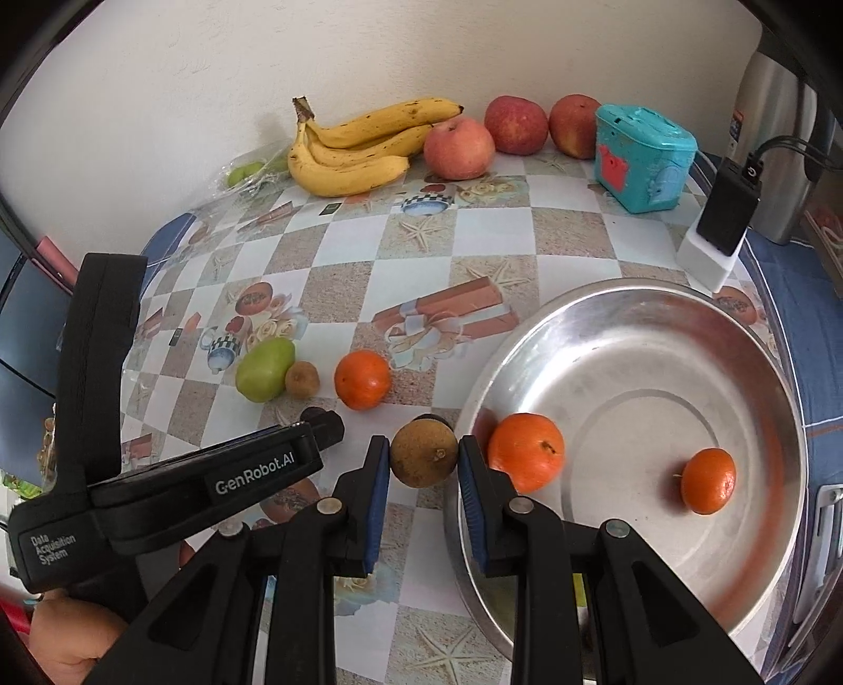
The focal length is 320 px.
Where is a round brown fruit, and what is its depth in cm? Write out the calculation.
Location: (424, 456)
Edges: (406, 423), (440, 482)
Span in the image = √((440 − 406)² + (482 − 423)²) = 68 px
True span ≈ 2.7 cm
Distance = focal length × true span / span in the image = 320 × 2.7 / 68 = 12.7 cm
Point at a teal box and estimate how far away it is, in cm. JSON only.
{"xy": [642, 157], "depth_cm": 17.2}
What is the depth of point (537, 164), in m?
0.29
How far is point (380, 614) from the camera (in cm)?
14.5
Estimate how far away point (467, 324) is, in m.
0.22
